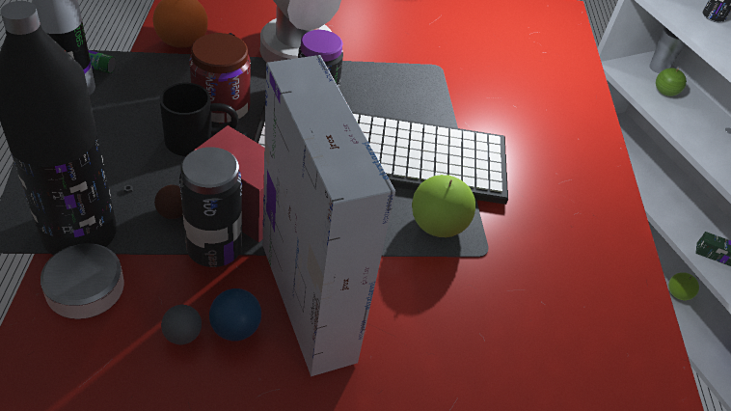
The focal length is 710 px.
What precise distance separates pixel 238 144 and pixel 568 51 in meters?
0.671

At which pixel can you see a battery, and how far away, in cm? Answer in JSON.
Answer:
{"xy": [102, 62], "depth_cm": 103.9}

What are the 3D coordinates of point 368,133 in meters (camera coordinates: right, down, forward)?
(0.005, -0.103, 1.015)

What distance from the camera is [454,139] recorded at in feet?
3.363

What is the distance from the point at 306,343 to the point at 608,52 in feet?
4.548

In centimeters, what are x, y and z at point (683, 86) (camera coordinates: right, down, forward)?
(77.5, -29.1, 174.0)

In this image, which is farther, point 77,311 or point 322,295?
point 77,311

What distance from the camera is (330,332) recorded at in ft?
2.328

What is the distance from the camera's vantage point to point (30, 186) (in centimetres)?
74.2

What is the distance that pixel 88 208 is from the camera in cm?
78.2

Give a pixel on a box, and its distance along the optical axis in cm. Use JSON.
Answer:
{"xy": [321, 211], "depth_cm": 59.5}

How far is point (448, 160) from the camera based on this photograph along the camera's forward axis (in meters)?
0.998

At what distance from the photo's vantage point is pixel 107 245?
2.778 feet

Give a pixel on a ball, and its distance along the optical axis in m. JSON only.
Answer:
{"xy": [169, 202], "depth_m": 0.856}

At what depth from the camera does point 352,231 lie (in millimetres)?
596

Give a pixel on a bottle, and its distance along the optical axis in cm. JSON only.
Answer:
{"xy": [51, 133], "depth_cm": 68.6}

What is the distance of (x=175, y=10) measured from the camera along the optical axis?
1.062 metres

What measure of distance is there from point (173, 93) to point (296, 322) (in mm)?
376

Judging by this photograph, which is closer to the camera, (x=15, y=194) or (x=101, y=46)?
(x=15, y=194)

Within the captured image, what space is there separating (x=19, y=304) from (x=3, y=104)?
0.800 ft

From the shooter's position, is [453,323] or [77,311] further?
[453,323]
